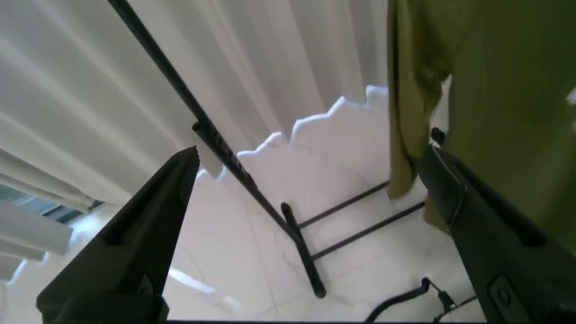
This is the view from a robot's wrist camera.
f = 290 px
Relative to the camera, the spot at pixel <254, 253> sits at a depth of 120.6 centimeters.
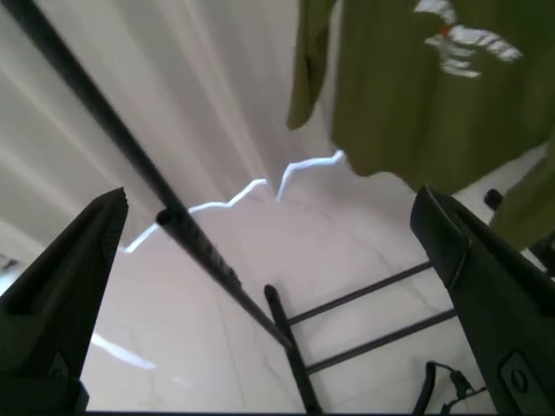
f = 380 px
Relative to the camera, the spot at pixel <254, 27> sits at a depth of 94.8 centimeters.
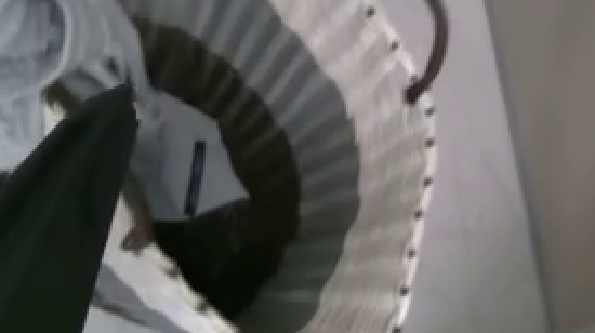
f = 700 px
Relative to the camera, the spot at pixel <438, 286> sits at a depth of 114.9 centimeters.
